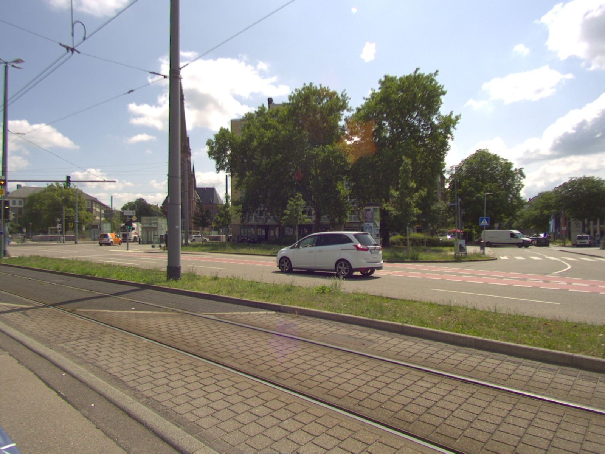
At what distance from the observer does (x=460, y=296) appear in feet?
32.7

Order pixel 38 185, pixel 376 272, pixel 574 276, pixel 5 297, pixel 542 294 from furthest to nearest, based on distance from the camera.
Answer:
pixel 38 185 → pixel 574 276 → pixel 376 272 → pixel 542 294 → pixel 5 297

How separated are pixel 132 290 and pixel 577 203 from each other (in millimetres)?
71233

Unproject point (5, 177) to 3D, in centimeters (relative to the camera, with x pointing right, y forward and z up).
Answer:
(-2107, 2541, 344)

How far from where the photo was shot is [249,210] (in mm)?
59280

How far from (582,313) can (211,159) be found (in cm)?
4982

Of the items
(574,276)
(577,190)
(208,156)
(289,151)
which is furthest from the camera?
(577,190)

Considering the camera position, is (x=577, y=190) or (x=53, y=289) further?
(x=577, y=190)

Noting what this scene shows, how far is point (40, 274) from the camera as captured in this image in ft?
48.9

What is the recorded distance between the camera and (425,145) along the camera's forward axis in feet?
129

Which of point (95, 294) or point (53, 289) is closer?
point (95, 294)

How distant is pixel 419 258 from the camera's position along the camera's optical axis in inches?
929

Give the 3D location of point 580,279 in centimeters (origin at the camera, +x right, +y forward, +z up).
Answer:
(1052, 1509, -191)

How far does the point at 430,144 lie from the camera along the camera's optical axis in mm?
39088

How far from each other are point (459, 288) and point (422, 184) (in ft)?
99.5

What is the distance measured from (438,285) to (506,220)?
7903 centimetres

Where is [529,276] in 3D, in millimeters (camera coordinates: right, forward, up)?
(8908, 15561, -1902)

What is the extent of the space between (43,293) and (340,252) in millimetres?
9256

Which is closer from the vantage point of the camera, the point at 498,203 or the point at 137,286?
the point at 137,286

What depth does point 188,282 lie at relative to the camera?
10995 mm

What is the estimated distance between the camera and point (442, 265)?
22072 mm

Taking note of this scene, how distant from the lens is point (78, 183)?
29.6 metres

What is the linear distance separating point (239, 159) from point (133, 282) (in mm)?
43056
